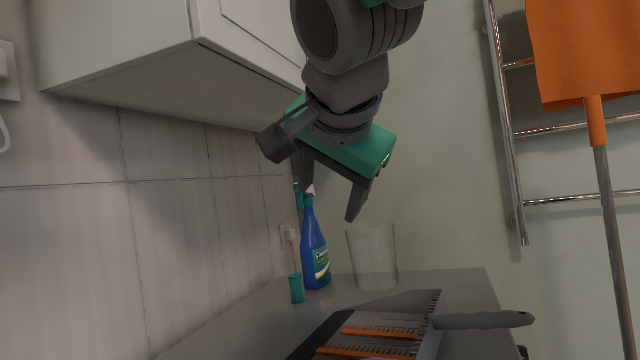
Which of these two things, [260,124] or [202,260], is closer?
[202,260]

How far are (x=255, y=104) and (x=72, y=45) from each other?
1.127 ft

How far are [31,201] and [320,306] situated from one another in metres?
0.533

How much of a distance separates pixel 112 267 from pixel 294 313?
0.350 meters

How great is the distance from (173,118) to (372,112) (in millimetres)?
599

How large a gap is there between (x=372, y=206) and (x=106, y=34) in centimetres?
93.5

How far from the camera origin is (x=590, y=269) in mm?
1008

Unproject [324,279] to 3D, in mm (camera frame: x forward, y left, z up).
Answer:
(870, -11, -249)

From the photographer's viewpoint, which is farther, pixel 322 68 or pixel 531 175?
pixel 531 175

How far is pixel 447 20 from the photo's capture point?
111.4 centimetres

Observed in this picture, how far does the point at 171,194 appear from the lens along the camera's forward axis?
730 mm

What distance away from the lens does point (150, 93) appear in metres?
0.588

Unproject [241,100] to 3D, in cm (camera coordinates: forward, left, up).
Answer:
(71.1, 16.1, 16.3)

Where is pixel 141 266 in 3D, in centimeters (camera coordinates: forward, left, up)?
(63.7, 32.7, -15.9)

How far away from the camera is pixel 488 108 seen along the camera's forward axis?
108.3 cm

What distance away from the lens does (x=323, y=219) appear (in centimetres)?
128.2

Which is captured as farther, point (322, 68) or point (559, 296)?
point (559, 296)

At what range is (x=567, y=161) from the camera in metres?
1.018

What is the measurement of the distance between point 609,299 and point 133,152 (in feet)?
4.239

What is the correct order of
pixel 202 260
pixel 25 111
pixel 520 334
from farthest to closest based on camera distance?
1. pixel 520 334
2. pixel 202 260
3. pixel 25 111

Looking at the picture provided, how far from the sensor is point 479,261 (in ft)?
3.635

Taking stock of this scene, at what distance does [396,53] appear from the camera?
1171mm

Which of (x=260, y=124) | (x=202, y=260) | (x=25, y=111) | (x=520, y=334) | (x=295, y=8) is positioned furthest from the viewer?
(x=520, y=334)
